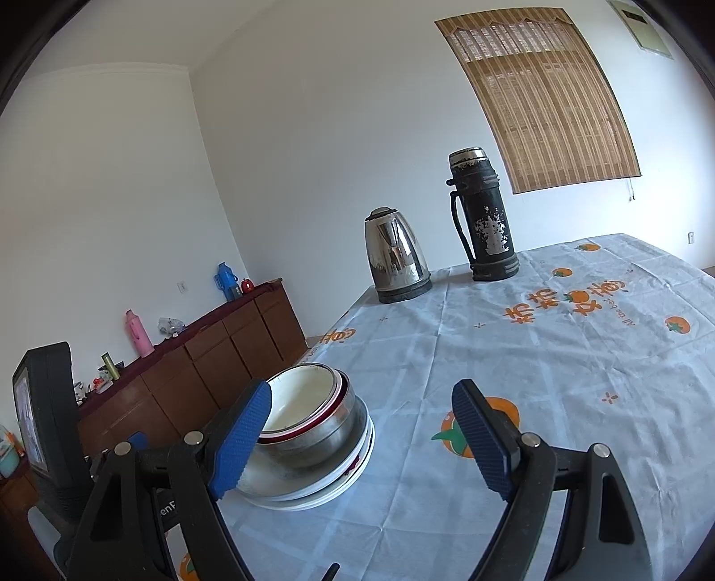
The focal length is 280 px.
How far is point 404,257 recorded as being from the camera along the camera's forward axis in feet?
2.34

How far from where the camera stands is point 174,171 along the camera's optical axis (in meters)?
2.01

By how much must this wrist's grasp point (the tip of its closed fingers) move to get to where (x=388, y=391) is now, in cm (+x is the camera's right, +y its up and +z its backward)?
(3.9, -8.4, -25.1)

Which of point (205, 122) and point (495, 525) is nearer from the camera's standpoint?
point (495, 525)

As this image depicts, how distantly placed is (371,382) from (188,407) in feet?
5.78

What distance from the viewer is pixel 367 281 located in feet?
7.48

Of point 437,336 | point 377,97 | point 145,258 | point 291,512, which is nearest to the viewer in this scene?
point 291,512

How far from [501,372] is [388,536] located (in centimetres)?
24.8

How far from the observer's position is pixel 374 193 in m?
1.94

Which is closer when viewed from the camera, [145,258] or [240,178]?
[145,258]

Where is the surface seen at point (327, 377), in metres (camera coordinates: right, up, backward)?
(-0.035, -0.075, -0.286)

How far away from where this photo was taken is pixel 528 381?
0.29 meters

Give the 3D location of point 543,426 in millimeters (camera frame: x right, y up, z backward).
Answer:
(186, -121, -215)

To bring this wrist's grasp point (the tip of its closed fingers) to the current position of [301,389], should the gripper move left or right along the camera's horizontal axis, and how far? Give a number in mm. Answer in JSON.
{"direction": "left", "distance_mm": 72}

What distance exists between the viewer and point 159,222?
188.3cm

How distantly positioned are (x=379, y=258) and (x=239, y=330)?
5.693 ft

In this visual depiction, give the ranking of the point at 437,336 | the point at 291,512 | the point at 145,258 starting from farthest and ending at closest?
the point at 145,258
the point at 437,336
the point at 291,512

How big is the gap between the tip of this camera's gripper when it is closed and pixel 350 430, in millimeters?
140

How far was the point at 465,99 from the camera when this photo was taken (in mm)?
1387

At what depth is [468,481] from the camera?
0.654ft

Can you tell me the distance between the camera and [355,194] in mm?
2004

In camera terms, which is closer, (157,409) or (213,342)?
(157,409)

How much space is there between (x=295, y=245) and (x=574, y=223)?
231.5cm

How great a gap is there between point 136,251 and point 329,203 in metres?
1.71

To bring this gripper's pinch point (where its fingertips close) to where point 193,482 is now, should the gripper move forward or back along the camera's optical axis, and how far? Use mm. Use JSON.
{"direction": "back", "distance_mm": 72}

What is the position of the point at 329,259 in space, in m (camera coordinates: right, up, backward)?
(-0.270, 0.413, -2.338)

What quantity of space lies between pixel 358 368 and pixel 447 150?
175.7 cm
